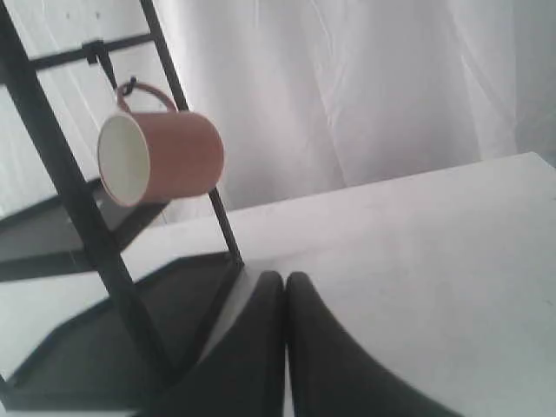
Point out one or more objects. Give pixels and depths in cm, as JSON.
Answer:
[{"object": "white table", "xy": [417, 244], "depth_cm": 56.1}, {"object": "mug", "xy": [166, 156], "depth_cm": 37.7}]

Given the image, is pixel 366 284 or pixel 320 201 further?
pixel 320 201

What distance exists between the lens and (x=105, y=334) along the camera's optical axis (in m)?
0.530

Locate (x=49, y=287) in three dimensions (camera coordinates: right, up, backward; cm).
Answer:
(-36.5, -15.8, -69.6)

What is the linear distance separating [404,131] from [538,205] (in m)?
0.281

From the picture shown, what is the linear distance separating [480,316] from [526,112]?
0.462 meters

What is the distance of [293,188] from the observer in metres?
0.894

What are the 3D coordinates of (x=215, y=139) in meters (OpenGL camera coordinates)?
(-0.060, 0.050, -0.422)

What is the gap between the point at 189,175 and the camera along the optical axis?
402 mm

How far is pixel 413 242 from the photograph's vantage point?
56.7cm

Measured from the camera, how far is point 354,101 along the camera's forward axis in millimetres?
792

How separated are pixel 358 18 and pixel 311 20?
7.9 centimetres

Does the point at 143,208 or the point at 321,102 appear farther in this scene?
the point at 321,102

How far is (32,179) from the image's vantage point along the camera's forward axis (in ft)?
2.997

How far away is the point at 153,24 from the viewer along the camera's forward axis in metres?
0.488

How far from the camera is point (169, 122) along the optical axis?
1.280ft

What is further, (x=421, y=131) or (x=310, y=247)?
(x=421, y=131)

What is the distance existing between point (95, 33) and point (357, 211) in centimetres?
57.4
